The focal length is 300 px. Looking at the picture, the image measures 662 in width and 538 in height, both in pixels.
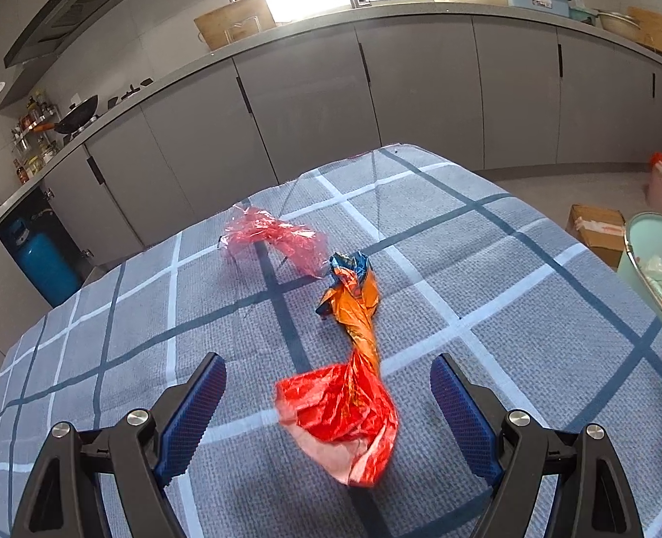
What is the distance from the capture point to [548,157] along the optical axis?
3.352 feet

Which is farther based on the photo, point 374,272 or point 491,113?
point 491,113

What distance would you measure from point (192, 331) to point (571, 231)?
987 millimetres

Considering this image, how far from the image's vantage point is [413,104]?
939 mm

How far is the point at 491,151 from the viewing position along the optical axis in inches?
40.99

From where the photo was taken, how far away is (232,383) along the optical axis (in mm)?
193

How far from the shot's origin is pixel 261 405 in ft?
0.583

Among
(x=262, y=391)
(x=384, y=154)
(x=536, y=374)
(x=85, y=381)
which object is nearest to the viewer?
(x=536, y=374)

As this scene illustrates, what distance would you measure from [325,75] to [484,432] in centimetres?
107.1

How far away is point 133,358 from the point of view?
0.230 m

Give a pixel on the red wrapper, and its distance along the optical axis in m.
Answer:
[346, 396], 0.146 m

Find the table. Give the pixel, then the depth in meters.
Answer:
(545, 299), 0.179 meters

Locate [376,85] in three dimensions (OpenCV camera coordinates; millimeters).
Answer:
(159, -635, 895)

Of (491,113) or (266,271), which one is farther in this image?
(491,113)

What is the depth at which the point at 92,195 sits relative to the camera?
110.3cm

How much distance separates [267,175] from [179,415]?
1156 mm

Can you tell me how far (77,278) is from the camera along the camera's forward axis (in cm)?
133.7

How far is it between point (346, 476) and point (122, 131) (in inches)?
54.08

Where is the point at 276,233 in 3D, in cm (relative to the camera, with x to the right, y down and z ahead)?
(-4.7, -3.1, 25.8)
